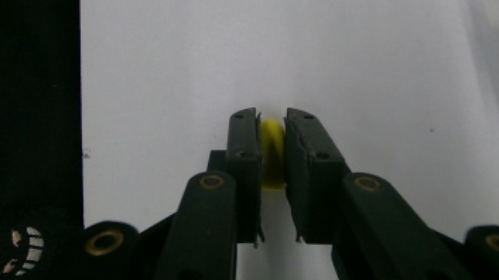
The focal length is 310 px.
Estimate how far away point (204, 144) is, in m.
0.117
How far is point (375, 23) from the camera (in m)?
0.122
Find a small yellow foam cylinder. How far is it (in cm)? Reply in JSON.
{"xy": [272, 129], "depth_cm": 9.6}
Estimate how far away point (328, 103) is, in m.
0.117
